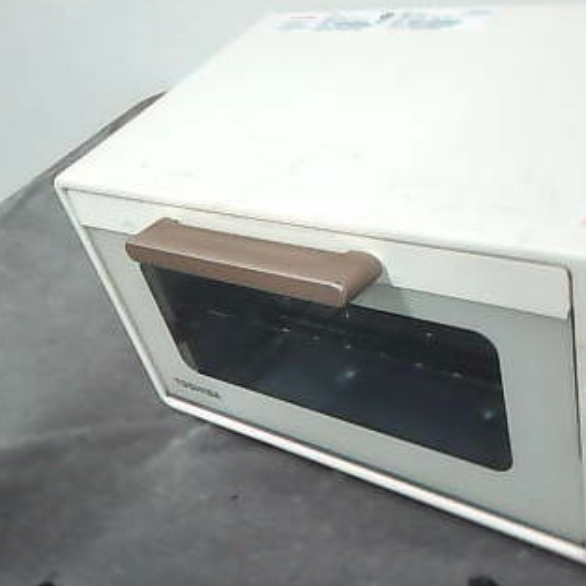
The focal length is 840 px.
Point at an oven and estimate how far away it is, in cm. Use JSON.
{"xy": [487, 145], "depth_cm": 35.8}
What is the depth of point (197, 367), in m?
0.535
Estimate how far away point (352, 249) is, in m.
0.356
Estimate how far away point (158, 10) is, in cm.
95.2
